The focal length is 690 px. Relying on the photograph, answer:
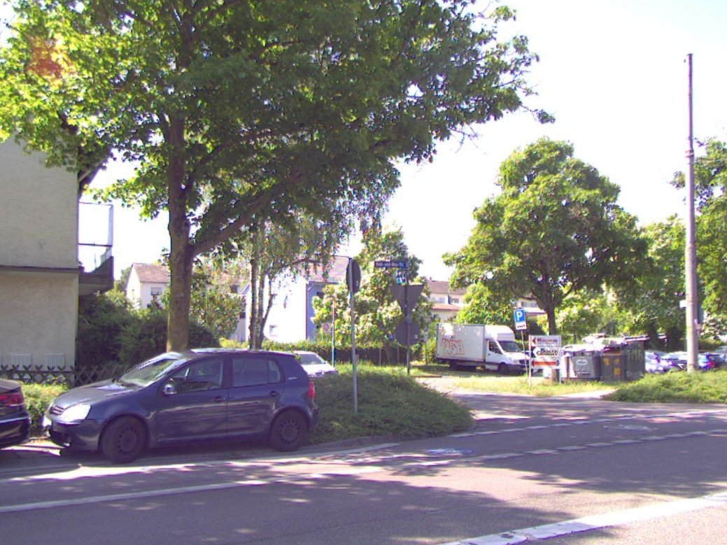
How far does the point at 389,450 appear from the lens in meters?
9.71

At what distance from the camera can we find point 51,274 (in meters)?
17.3

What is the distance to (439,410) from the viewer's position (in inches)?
524

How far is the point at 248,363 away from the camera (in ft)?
37.7

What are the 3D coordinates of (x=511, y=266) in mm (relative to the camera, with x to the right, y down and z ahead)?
(5731, -156, 28267)

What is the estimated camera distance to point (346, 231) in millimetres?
23255

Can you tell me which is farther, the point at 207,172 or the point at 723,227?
the point at 723,227

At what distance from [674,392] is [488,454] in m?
14.8

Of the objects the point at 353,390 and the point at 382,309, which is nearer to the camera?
the point at 353,390

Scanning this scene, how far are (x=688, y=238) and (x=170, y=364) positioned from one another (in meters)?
21.1

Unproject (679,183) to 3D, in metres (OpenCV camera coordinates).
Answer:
(10.19, -2.72, 24.39)

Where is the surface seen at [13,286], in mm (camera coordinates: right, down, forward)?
(-9020, 320, 16834)

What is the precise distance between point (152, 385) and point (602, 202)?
75.8ft

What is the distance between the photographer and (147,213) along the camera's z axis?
51.6 ft

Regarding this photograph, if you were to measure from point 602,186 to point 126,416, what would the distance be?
25.7 metres

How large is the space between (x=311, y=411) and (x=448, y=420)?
369 centimetres

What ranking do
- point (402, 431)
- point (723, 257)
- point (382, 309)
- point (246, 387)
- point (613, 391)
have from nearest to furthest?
point (246, 387)
point (402, 431)
point (613, 391)
point (723, 257)
point (382, 309)

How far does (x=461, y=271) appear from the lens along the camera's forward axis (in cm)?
2795

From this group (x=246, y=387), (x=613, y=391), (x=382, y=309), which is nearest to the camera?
(x=246, y=387)

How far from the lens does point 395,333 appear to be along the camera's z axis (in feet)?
53.3

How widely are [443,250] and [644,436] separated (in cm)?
1843

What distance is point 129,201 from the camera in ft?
52.0

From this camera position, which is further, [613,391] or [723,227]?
[723,227]
